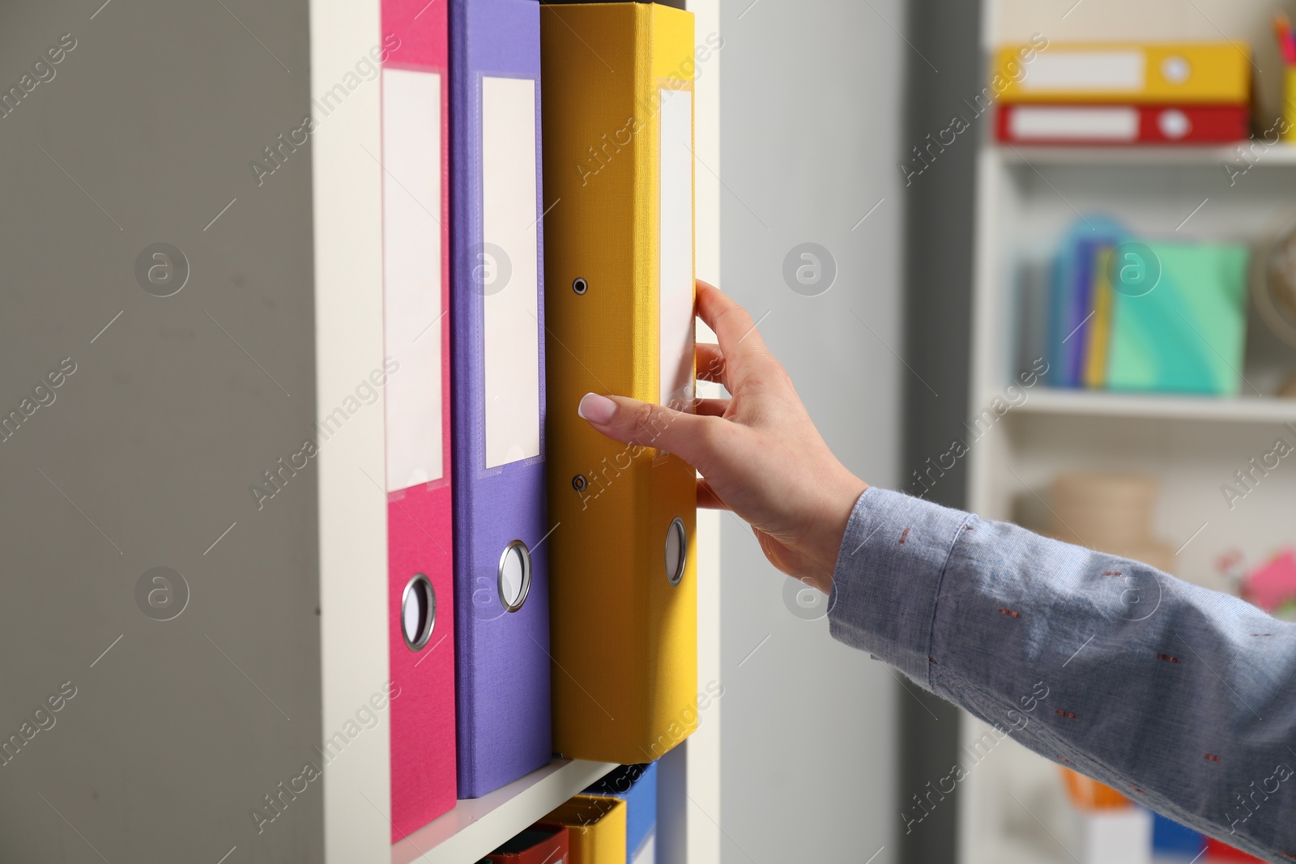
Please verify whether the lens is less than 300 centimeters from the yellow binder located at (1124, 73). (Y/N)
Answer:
Y
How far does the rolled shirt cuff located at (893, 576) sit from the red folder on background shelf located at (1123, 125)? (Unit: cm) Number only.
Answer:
94.9
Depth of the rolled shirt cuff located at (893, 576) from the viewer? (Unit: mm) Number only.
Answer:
975
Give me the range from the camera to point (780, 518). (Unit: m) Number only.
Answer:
0.976
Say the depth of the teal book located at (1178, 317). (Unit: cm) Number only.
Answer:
177.2
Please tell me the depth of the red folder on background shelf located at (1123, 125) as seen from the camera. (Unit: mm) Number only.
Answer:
1703
